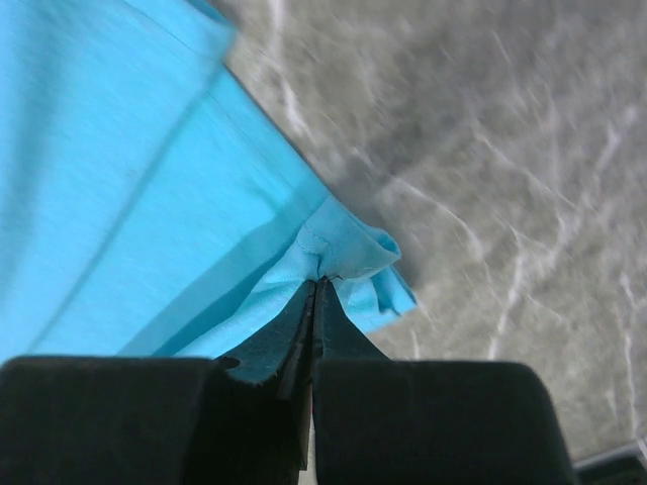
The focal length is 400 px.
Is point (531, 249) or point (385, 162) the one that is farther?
point (531, 249)

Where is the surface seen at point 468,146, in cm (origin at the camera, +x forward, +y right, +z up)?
(16.2, 5.6, 3.9)

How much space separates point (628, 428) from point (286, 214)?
283 millimetres

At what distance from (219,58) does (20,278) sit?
0.485ft

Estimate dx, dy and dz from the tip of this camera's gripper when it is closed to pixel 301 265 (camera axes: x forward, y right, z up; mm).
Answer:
(15, -7, 8)

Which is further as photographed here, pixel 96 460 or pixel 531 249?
pixel 531 249

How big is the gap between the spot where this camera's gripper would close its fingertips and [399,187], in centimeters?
5.8

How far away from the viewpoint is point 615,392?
25.0 centimetres

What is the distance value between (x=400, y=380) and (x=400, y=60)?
13.7 centimetres

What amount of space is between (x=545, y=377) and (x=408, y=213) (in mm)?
150

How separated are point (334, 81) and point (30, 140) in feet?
0.394

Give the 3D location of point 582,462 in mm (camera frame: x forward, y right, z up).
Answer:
(297, 190, -168)

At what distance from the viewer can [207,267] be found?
0.633ft

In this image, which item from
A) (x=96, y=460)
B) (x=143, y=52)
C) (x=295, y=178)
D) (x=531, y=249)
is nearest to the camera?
(x=96, y=460)

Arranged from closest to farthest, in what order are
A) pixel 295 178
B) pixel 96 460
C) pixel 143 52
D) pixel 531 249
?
pixel 96 460
pixel 143 52
pixel 295 178
pixel 531 249

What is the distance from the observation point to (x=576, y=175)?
0.169 metres

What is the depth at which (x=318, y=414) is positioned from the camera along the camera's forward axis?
0.102ft

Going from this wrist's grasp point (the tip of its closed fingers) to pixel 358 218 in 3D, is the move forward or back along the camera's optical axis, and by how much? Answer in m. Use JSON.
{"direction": "forward", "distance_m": 0.030}

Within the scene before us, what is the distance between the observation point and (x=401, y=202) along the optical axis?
176 millimetres

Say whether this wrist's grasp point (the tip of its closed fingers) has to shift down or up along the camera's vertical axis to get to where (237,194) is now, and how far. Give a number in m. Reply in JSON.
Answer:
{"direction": "up", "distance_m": 0.038}

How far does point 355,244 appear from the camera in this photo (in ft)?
0.521

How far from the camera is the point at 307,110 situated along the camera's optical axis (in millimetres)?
154

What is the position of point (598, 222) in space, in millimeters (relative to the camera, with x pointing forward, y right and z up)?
(182, 124, 8)

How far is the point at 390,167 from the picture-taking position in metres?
0.166

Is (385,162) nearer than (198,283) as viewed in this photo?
Yes

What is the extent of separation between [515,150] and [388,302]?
3.56 inches

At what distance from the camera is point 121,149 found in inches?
6.25
